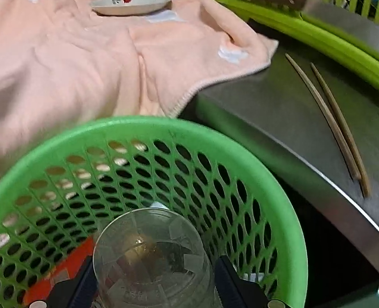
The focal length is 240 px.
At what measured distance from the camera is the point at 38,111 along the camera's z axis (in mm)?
188

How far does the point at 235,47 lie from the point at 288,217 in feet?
0.73

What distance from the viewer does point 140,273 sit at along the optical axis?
0.377 ft

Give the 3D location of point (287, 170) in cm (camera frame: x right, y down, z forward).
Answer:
(7.9, 1.0, 18.2)

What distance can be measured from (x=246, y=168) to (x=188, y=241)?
0.09m

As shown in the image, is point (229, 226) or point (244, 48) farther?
point (244, 48)

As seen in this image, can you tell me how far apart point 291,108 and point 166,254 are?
0.576 ft

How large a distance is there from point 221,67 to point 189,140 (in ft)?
0.29

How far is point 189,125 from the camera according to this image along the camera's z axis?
0.738 ft

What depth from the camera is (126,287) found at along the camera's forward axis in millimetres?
109

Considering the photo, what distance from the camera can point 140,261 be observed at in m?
0.12

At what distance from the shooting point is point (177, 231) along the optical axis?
0.447ft

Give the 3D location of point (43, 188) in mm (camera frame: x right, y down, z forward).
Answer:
(-145, 30, 207)

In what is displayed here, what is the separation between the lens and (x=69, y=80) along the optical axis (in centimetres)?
21.8

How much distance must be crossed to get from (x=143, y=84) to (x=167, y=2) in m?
0.34

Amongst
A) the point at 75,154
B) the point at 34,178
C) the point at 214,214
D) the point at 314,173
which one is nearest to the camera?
the point at 314,173

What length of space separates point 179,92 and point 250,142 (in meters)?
0.08

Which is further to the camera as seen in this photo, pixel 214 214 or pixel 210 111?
pixel 214 214

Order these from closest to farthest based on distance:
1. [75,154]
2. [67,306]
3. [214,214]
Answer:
[67,306] < [75,154] < [214,214]

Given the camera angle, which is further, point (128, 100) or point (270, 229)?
point (128, 100)

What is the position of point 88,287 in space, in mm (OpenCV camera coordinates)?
(-43, 56, 84)

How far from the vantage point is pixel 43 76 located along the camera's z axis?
23.0 centimetres

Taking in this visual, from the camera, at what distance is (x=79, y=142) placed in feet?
0.72
